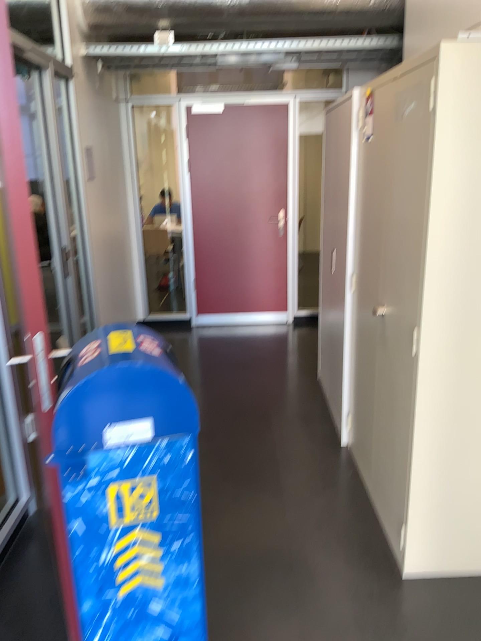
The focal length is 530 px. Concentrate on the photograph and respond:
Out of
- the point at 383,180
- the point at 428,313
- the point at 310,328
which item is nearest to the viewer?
the point at 428,313

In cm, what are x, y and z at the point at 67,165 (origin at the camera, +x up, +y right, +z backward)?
(94, -109, -338)

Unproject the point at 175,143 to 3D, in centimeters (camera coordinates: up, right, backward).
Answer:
(124, -46, -387)

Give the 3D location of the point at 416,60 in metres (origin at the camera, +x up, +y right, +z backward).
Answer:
(0.82, 0.57, -1.73)

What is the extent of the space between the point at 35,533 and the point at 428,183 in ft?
7.22

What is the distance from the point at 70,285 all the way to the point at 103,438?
7.03ft

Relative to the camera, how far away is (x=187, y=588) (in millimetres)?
1574

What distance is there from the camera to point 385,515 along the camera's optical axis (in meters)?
2.16

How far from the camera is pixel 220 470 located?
9.41 feet

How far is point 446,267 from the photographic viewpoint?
67.4 inches

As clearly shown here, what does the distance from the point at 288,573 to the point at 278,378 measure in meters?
2.09

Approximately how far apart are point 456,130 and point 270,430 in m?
2.18

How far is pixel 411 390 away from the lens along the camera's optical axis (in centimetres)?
189

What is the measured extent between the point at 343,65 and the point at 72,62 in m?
1.86

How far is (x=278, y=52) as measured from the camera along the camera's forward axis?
12.0 feet

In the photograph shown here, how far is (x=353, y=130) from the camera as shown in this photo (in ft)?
8.26

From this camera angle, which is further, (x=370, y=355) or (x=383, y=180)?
(x=370, y=355)

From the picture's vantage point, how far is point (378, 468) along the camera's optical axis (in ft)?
7.30

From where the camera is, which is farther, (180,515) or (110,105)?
(110,105)

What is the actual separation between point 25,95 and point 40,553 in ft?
7.43

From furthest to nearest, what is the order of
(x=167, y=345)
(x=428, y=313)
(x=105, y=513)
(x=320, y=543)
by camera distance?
(x=167, y=345)
(x=320, y=543)
(x=428, y=313)
(x=105, y=513)

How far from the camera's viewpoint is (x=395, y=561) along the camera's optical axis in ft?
6.80

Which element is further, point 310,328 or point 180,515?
point 310,328
